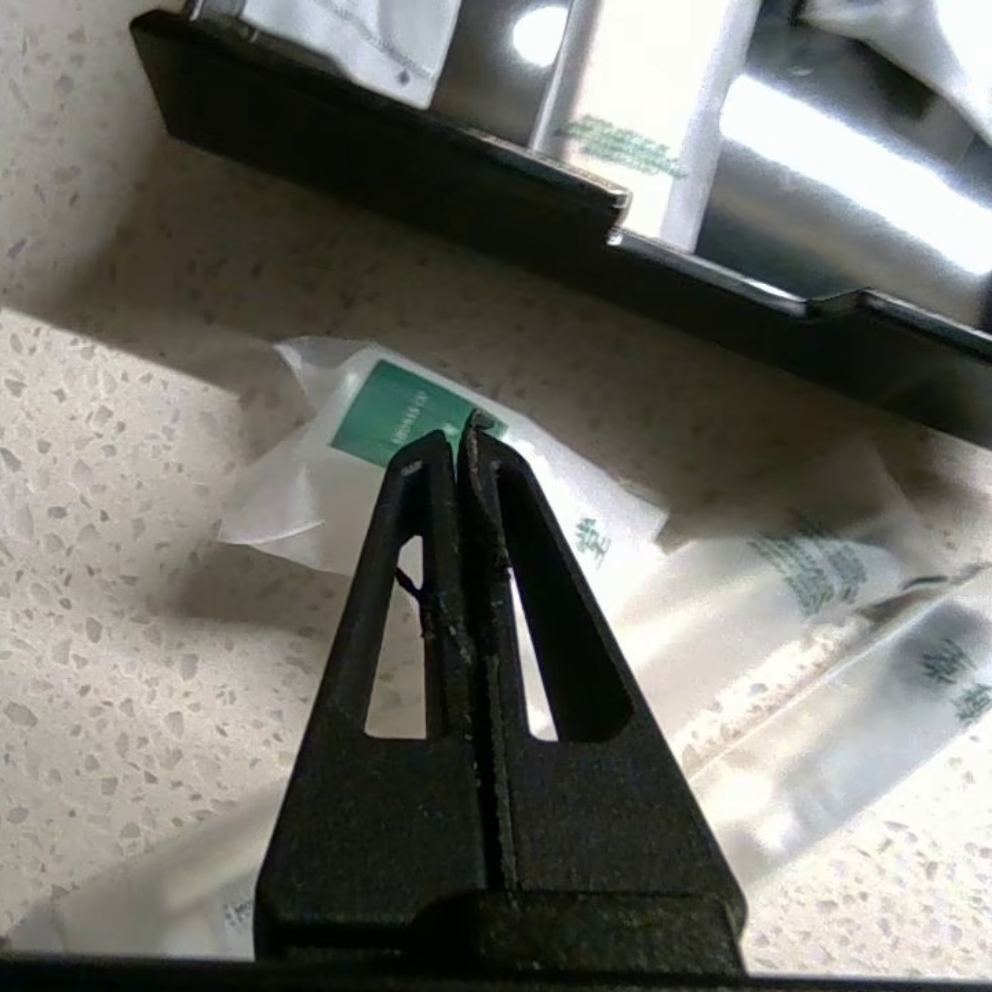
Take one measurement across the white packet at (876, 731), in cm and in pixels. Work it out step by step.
Physical size ≈ 2.6 cm
Edge pixels: (831, 674), (910, 773)
Size in pixels = √((910 - 831)² + (773 - 674)²) = 127 px
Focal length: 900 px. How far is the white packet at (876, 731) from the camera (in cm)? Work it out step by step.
Depth = focal length · physical size / size in pixels = 900 · 2.6 / 127 = 18.4 cm
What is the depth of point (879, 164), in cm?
20.3
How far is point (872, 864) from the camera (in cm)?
20.3
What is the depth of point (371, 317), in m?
0.198
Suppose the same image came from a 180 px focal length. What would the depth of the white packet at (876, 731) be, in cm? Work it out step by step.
Depth = focal length · physical size / size in pixels = 180 · 2.6 / 127 = 3.7 cm
